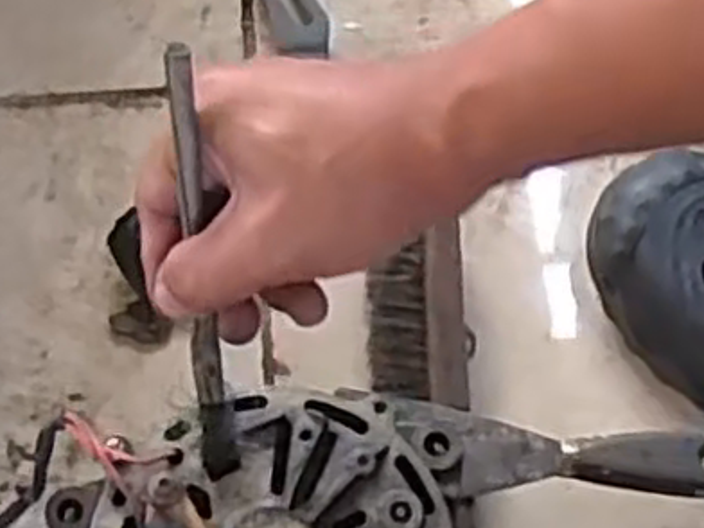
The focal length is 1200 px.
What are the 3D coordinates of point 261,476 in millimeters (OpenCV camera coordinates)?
(-34, 80, 446)

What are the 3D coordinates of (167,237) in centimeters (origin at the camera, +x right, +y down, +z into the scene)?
(-6.1, -0.9, 39.4)

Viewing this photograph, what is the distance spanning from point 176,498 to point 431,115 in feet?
0.593

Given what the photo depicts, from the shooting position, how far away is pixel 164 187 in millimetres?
386

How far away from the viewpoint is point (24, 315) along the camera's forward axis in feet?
2.070

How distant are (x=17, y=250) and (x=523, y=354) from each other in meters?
0.280

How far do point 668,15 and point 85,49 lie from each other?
46.8 centimetres

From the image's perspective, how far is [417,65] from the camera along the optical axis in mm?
351

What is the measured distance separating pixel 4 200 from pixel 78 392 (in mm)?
124

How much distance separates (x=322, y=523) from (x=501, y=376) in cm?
21.6

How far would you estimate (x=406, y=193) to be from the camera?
1.144 ft

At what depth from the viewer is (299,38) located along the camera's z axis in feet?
2.283

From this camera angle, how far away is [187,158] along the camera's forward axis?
0.369m

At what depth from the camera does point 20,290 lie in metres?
0.638

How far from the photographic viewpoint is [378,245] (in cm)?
35.7

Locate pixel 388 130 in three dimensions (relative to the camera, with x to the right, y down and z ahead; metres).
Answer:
(0.010, -0.038, 0.343)

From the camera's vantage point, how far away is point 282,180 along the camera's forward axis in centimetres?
35.2

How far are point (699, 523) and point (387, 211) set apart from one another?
32.3 centimetres
